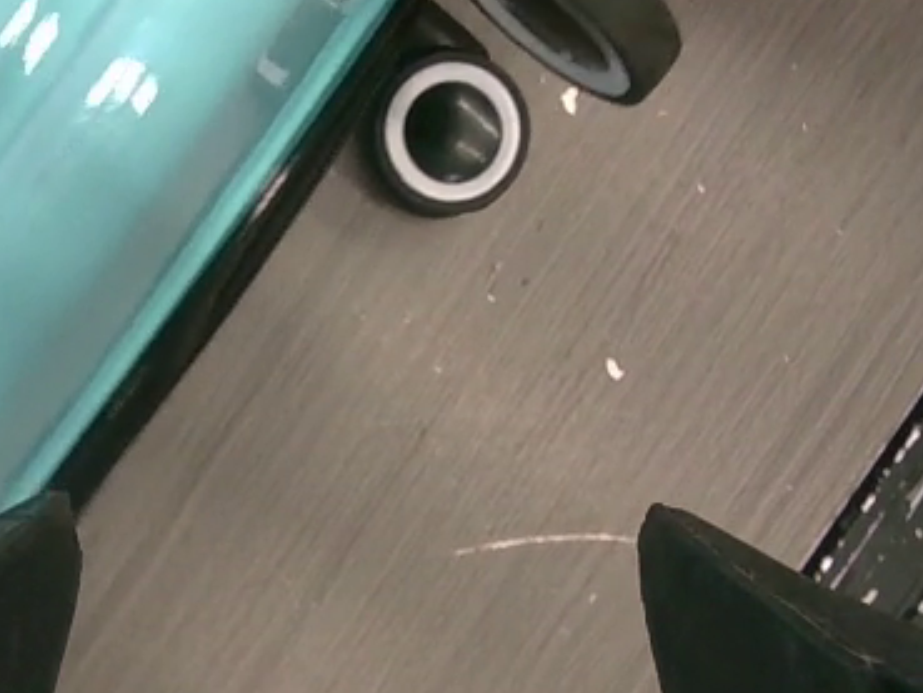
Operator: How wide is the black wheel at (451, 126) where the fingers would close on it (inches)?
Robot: 2.3 inches
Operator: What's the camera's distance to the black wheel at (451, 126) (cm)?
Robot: 34.8 centimetres
